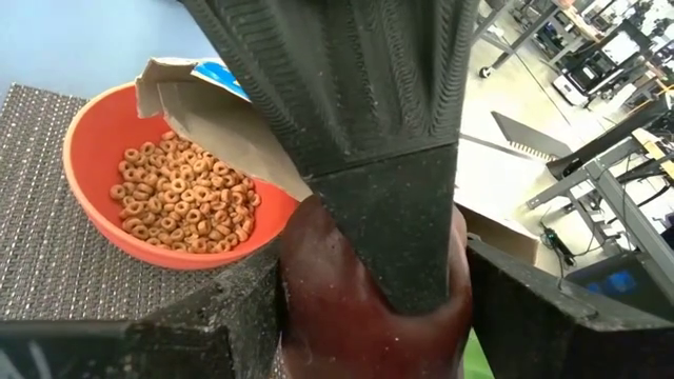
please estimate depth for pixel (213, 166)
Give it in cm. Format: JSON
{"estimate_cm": 27.4}
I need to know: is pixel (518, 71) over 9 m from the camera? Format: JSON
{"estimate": false}
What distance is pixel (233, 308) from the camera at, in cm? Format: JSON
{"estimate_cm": 6.1}
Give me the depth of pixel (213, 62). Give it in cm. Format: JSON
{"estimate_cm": 17.3}
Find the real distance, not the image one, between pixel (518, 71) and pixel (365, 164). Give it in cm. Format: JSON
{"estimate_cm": 515.3}
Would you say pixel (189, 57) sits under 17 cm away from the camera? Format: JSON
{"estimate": false}
